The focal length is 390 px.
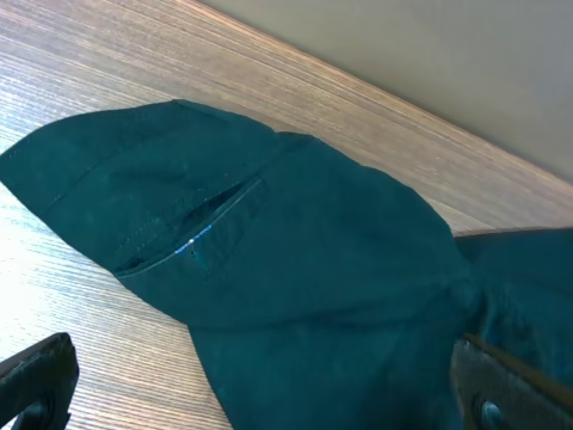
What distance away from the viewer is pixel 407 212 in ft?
0.953

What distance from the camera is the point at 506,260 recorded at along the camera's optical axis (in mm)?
379

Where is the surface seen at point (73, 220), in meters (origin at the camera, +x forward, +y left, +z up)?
(0.210, 0.119, -0.003)

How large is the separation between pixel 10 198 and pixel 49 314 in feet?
0.284

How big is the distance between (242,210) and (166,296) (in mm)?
70

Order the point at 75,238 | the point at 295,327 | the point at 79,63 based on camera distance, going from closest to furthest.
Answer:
the point at 75,238, the point at 295,327, the point at 79,63

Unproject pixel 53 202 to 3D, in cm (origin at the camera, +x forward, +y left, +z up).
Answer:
(20.7, 13.0, 0.7)

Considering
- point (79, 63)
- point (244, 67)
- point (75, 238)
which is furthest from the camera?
point (244, 67)

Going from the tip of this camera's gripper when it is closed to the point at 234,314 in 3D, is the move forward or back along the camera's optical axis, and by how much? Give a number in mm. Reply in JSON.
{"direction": "forward", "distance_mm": 147}

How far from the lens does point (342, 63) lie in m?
0.386

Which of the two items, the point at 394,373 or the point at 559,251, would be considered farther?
the point at 559,251

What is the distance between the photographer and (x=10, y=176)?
20.0cm

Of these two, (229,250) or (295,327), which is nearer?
(229,250)

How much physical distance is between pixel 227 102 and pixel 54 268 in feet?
0.630

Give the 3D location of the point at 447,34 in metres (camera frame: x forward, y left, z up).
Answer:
(0.321, -0.131, 0.148)

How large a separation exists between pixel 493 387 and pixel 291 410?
0.225 m

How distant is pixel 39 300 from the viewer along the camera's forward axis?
0.252 m

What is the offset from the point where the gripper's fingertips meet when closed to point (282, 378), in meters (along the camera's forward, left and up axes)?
(0.180, -0.003, -0.082)

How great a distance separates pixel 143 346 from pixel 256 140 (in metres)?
0.164

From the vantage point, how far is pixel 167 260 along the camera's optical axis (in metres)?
0.220

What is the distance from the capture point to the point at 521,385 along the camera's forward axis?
72mm

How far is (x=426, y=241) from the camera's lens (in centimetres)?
29.7

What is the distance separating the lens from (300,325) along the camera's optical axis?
0.279m

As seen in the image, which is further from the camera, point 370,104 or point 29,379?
point 370,104

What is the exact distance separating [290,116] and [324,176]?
0.108m

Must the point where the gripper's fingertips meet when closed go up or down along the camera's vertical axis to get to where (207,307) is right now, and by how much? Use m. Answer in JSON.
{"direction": "down", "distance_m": 0.023}

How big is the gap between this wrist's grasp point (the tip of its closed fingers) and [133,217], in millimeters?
147
